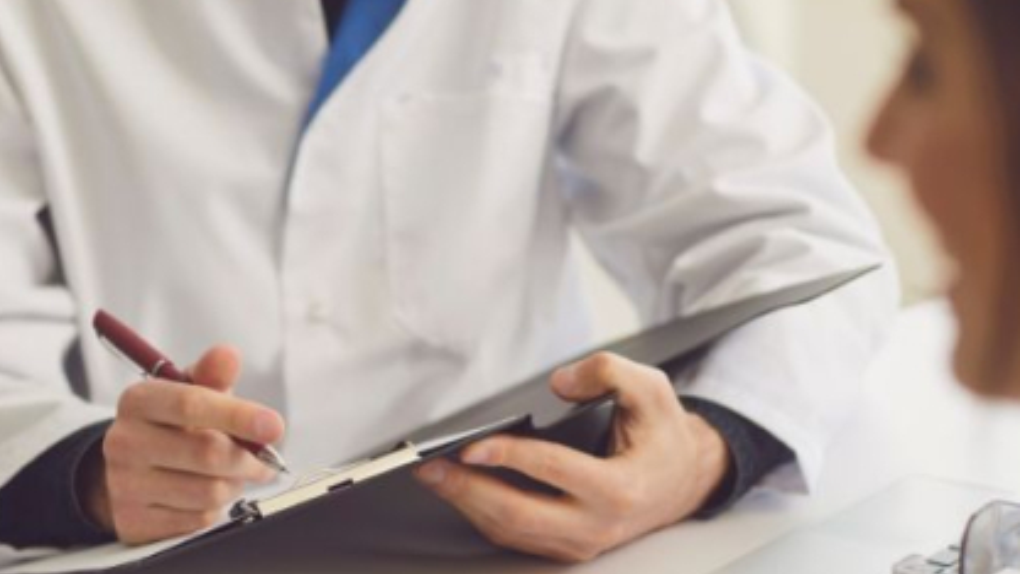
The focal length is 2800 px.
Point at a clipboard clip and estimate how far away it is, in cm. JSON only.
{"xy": [324, 484], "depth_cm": 124.8}
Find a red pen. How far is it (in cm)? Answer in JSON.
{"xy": [165, 371], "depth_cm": 138.0}
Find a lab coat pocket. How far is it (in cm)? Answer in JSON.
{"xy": [462, 209], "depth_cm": 167.3}
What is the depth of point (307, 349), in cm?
164.1
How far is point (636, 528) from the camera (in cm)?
138.1
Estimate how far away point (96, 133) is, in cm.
162.5
